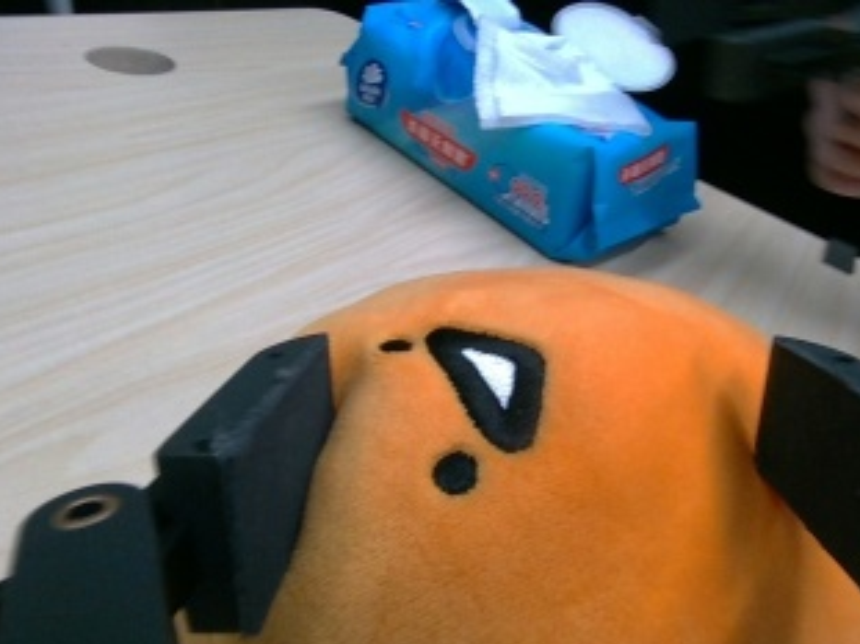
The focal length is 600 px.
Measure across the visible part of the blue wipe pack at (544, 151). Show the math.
Real size ≈ 22.3 cm
Edges: (347, 53), (676, 217)
Apparent size = √((676 - 347)² + (217 - 53)²) = 368 px
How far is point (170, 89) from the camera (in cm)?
36.4
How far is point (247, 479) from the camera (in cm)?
6.6
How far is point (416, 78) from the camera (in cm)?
33.3
